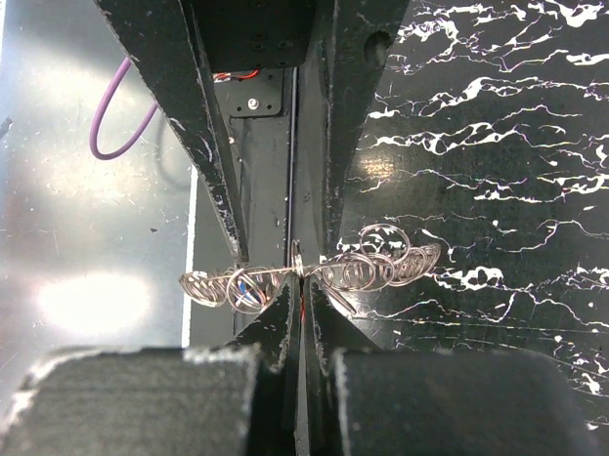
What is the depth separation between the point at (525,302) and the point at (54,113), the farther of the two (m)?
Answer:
0.153
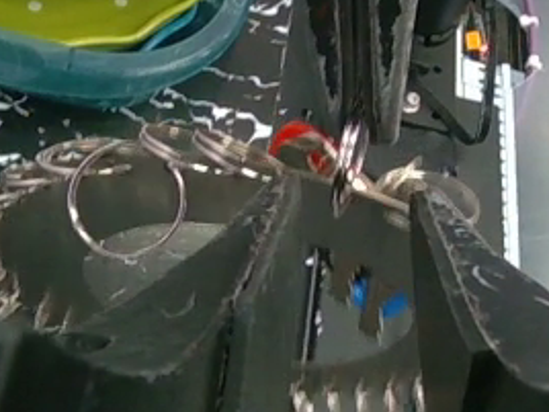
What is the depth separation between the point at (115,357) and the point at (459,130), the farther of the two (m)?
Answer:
0.464
